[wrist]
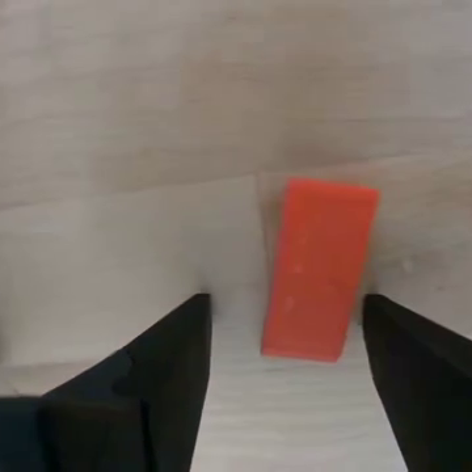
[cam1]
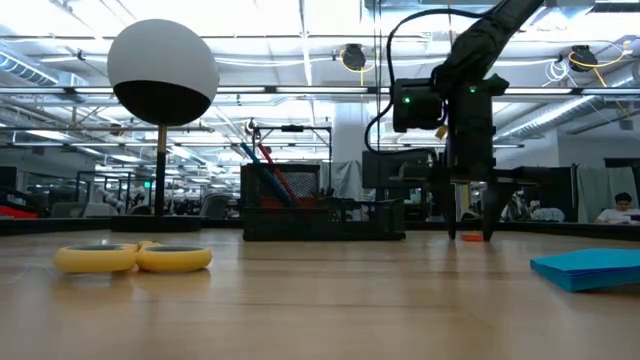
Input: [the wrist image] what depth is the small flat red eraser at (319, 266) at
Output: 8.8 centimetres
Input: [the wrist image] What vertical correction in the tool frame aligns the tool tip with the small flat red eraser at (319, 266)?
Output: Up by 1.9 centimetres
